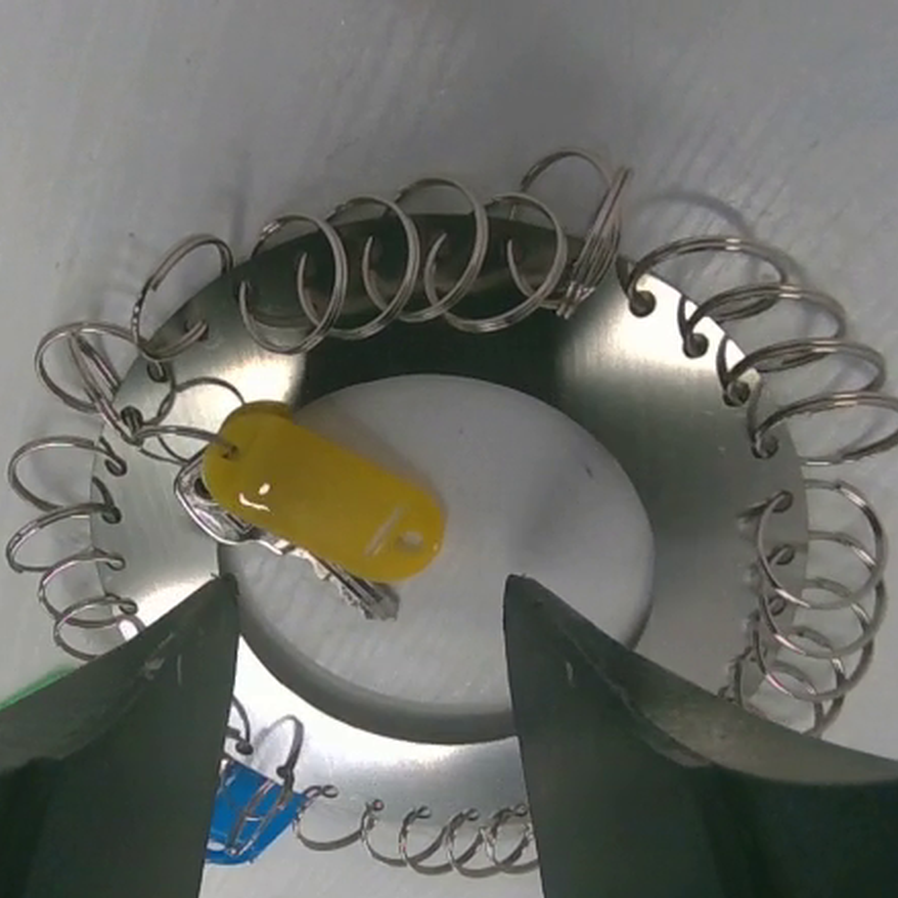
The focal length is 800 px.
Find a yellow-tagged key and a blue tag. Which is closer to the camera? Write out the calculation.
Yellow-tagged key: pixel (273, 471), depth ≈ 14.8 cm
Blue tag: pixel (254, 809), depth ≈ 20.2 cm
Comparison: 14.8 < 20.2
Answer: yellow-tagged key
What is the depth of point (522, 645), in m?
0.131
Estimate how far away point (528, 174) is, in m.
0.124
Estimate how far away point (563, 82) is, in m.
0.118
